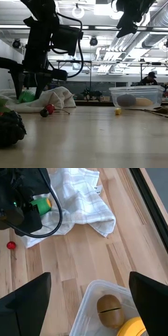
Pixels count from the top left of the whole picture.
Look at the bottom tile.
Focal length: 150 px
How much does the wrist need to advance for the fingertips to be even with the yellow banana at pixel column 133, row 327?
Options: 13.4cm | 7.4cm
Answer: 13.4cm
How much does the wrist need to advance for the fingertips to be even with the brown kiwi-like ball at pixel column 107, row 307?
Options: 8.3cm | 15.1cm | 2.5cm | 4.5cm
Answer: 15.1cm
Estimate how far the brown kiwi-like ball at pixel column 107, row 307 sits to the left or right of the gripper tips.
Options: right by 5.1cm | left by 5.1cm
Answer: right by 5.1cm
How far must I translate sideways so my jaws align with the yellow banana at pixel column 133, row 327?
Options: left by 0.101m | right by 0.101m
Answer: right by 0.101m
